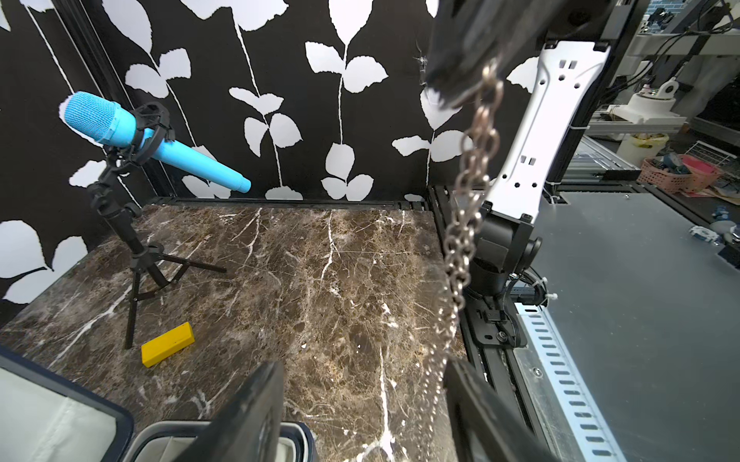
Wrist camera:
Along where the gripper points, the separation between its tips and the blue microphone is 24.0 centimeters.
Aligning the TCP with the blue microphone requires a shift to the left.
